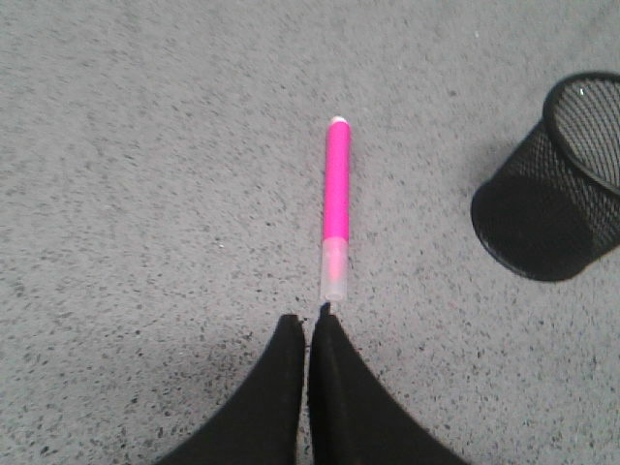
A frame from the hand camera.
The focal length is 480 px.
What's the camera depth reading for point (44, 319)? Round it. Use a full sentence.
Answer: The z-distance from the camera to point (44, 319) is 25 centimeters.
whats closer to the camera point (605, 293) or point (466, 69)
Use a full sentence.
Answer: Of the two, point (605, 293) and point (466, 69), the one nearest the camera is point (605, 293).
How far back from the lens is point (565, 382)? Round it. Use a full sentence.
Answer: The range from the camera to point (565, 382) is 27 centimeters.
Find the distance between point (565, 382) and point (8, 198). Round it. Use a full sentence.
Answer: The Euclidean distance from point (565, 382) to point (8, 198) measures 33 centimeters.
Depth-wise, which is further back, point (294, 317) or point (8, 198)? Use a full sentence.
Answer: Ranking point (294, 317) and point (8, 198) by depth, the farther comes out as point (8, 198).
